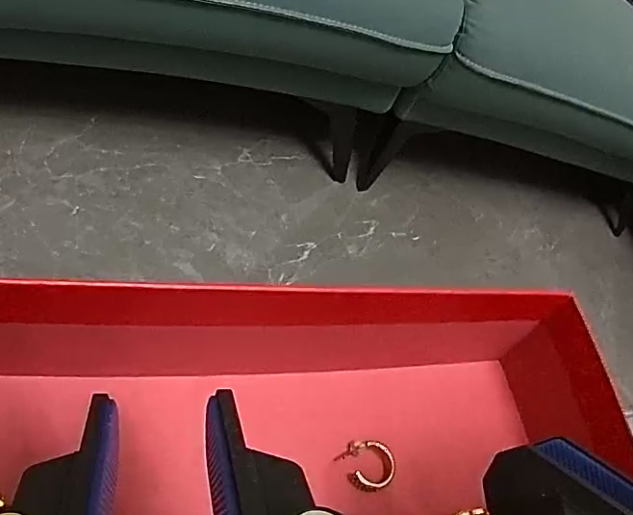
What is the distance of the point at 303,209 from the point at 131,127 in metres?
0.275

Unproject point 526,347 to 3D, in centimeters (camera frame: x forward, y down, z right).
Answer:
(23.5, 3.6, 8.9)

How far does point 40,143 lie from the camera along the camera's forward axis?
0.732m

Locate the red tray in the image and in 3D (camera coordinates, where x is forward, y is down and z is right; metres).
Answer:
[211,306], at (0.156, 0.013, -0.028)

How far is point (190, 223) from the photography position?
2.463ft

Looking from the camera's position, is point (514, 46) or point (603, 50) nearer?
point (514, 46)

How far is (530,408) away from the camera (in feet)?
0.757

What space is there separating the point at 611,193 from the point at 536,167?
0.788 feet

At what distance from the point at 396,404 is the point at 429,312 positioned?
4.0 centimetres

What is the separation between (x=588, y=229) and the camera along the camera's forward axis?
1.183m

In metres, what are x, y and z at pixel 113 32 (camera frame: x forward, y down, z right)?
(0.547, -0.230, -0.195)

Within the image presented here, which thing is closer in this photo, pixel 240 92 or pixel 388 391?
pixel 388 391

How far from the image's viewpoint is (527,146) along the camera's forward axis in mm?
854

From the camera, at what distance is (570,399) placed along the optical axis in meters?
0.213

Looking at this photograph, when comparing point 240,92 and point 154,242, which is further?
point 240,92

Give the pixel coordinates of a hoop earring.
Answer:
(371, 465)

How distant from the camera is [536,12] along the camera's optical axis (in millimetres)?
719

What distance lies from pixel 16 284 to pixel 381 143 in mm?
802

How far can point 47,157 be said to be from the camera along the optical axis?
28.50 inches
